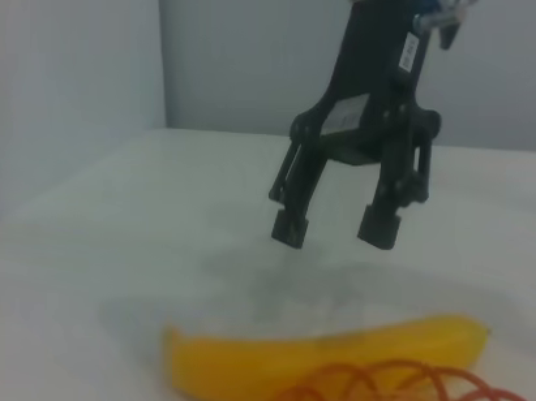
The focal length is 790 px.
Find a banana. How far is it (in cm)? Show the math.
Location: (222, 373)
Edge pixels: (168, 371), (477, 356)
Size in the image = sqrt((477 - 168)^2 + (371 - 356)^2) = 309 px
True size ≈ 17.4 cm
Depth = focal length * true size / size in the image = 790 * 17.4 / 309 = 44.5 cm
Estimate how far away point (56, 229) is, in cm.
69.2
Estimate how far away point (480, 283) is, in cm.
55.2
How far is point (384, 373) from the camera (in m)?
0.39
